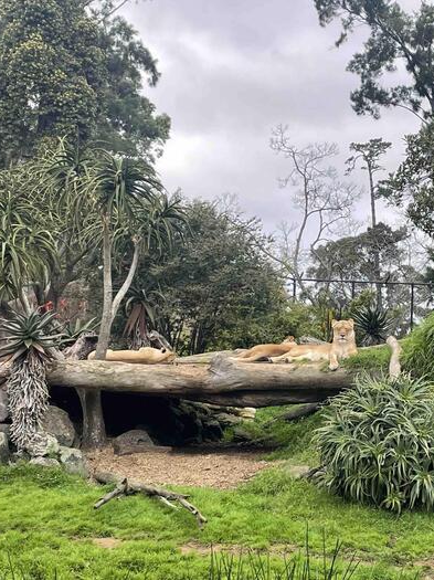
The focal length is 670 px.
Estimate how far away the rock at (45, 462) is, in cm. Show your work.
Edges: (29, 460), (60, 464)
Physical span ≈ 37.0 cm
Span in pixels = √((60 − 29)² + (464 − 460)²) = 31 px
Depth = focal length × physical span / span in pixels = 670 × 37.0 / 31 = 799.7 cm
